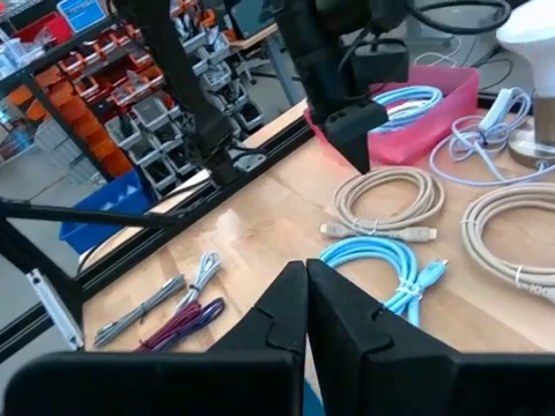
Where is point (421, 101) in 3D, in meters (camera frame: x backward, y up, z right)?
(-0.660, 0.186, 0.250)

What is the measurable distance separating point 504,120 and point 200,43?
1.99 meters

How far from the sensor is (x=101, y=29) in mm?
2189

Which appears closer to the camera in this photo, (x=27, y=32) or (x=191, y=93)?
(x=191, y=93)

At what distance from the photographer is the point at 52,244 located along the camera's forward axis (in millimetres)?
3111

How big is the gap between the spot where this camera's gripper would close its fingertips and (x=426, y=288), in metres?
0.33

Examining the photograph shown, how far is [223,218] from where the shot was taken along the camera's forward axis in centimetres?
69.0

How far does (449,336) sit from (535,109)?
0.984ft

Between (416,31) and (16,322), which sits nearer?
(16,322)

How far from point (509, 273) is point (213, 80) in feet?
7.10

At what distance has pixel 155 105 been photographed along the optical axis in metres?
2.22

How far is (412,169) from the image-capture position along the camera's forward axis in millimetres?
547

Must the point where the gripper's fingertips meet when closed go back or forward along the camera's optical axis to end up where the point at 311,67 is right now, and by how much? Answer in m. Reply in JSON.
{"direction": "forward", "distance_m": 0.279}

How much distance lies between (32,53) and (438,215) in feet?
8.94

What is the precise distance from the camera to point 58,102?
2.35 m

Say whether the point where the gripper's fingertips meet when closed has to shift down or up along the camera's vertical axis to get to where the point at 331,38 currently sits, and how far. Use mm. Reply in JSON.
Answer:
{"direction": "up", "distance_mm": 189}

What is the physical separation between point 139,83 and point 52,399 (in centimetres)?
243.6

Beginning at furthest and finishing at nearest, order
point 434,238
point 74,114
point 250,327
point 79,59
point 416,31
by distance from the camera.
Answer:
point 416,31, point 74,114, point 79,59, point 434,238, point 250,327

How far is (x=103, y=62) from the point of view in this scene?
7.164ft

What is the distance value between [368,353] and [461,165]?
52.9cm

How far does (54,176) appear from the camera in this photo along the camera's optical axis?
4.67 metres

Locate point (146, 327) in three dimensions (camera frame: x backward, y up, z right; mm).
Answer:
(-549, -178, -196)

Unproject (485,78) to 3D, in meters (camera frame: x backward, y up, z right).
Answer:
(-2.298, 0.786, 1.254)

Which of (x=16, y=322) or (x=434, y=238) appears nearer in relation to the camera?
(x=434, y=238)

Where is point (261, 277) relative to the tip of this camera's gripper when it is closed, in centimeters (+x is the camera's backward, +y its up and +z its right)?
(-41.7, -7.9, -3.0)

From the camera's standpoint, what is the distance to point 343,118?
367 millimetres

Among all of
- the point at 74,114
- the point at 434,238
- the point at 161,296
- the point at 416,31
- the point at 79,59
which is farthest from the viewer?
the point at 416,31
